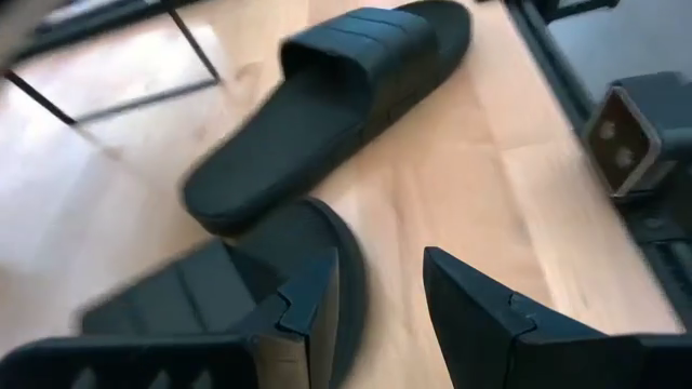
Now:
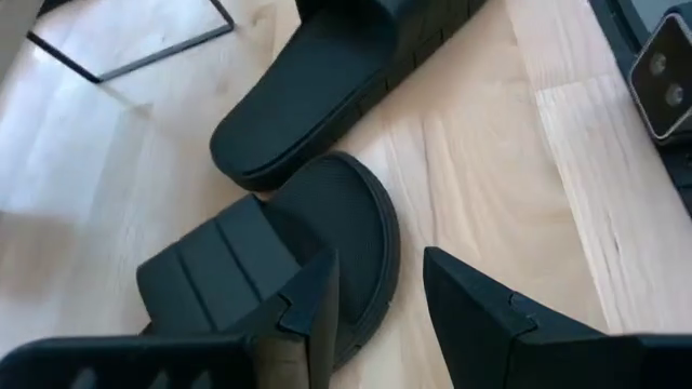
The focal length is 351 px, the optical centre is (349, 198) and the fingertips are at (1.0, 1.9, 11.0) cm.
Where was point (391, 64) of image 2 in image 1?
[367, 119]
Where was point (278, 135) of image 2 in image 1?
[252, 180]
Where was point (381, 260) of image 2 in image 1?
[350, 305]
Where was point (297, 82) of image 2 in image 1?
[275, 132]
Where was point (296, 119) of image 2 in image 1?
[271, 165]
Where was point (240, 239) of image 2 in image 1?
[200, 282]
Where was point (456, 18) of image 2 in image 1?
[427, 84]
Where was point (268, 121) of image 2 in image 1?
[243, 166]
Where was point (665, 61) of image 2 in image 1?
[614, 127]
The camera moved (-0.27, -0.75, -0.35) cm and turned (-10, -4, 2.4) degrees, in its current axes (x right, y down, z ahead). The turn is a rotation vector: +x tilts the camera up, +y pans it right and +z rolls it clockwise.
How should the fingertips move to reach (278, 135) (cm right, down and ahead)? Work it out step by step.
Match in image 1: (252, 180)
Lens distortion: small
Corrected for the turn = (252, 180) rotated by (10, 4, -2.4) degrees = (274, 122)
Parallax in y = 122 - 135 = -13 px
Pixels from centre = 122 - 198 = -76 px
Depth = (focal length · move down - pixels from centre · move ahead) / parallax = (351 · (-0.75) - (-76) · (-0.35)) / (-13) = (-263.25 - 26.6) / (-13) = -289.85 / (-13) = 22.3 cm
Right of the camera = (x - centre x) · depth / focal length = (278 - 349) · 22.3 / 351 = -4.5 cm
Down from the camera = (y - centre y) · depth / focal length = (135 - 198) · 22.3 / 351 = -4.0 cm
Offset = (right, down, depth) - fingertips = (-4.5, -4.0, 22.3) - (1.0, 1.9, 11.0) = (-5.5, -5.9, 11.3) cm
If I closed now, would that point be between the fingertips? no
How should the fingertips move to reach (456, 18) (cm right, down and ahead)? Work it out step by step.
Match in image 1: (427, 84)
Lens distortion: small
Corrected for the turn = (427, 84) rotated by (10, 4, -2.4) degrees = (454, 4)
Parallax in y = 4 - 18 = -14 px
Pixels from centre = 4 - 198 = -194 px
Depth = (focal length · move down - pixels from centre · move ahead) / parallax = (351 · (-0.75) - (-194) · (-0.35)) / (-14) = (-263.25 - 67.9) / (-14) = -331.15 / (-14) = 23.7 cm
Right of the camera = (x - centre x) · depth / focal length = (456 - 349) · 23.7 / 351 = 7.2 cm
Down from the camera = (y - centre y) · depth / focal length = (18 - 198) · 23.7 / 351 = -12.2 cm
Offset = (right, down, depth) - fingertips = (7.2, -12.2, 23.7) - (1.0, 1.9, 11.0) = (6.2, -14.1, 12.7) cm
If I closed now, would that point be between the fingertips? no
